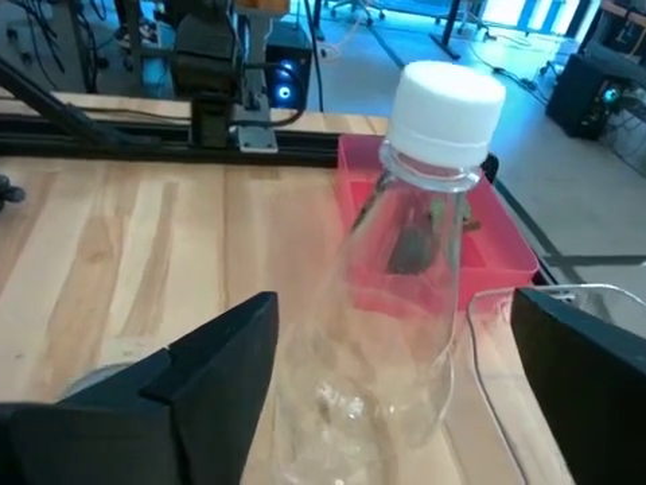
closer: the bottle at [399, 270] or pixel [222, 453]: Pixel [222, 453]
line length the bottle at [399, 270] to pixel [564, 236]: 228 cm
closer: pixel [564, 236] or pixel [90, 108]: Pixel [90, 108]
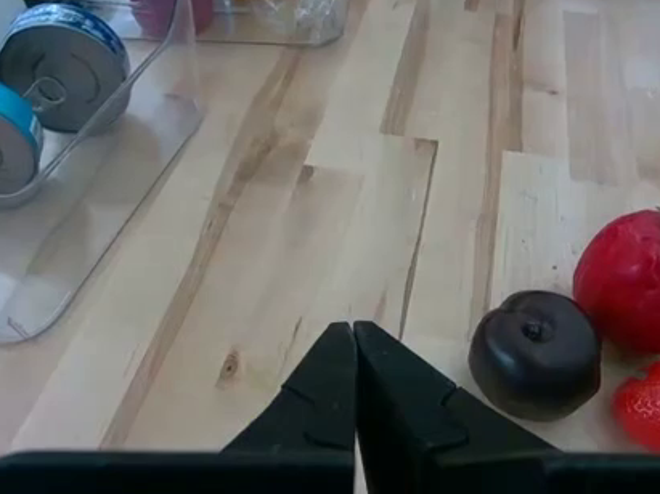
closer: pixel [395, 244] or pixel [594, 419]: Pixel [594, 419]
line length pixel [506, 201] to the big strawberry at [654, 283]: 12 cm
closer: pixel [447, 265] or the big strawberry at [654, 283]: The big strawberry at [654, 283]
